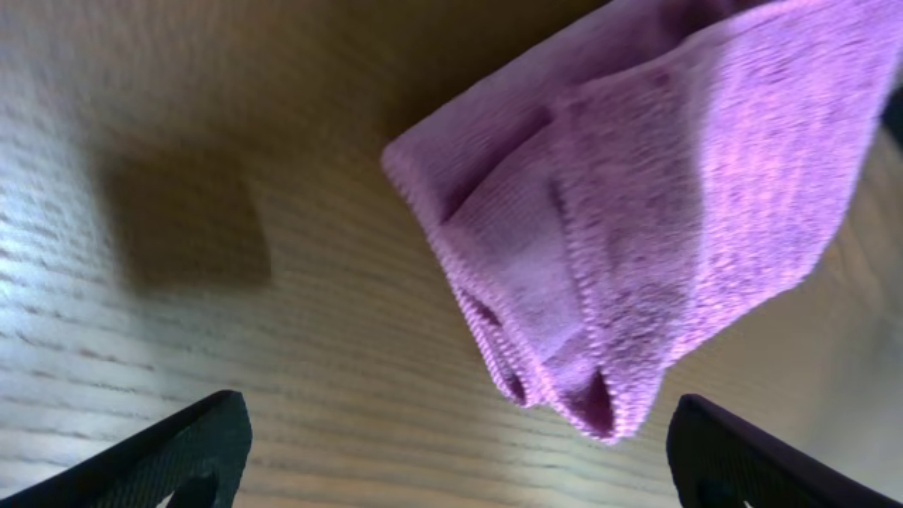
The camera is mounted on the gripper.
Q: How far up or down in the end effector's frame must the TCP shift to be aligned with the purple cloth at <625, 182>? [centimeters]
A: It's 3.8 cm up.
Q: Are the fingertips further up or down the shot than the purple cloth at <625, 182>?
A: In the shot, the fingertips appear further down.
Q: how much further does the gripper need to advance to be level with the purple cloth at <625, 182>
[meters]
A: About 0.042 m, forward only.
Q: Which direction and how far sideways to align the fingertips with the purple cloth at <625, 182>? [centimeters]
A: 4.4 cm right, approximately.
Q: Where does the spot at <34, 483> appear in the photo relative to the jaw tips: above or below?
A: The spot at <34, 483> appears below the jaw tips in the photo.
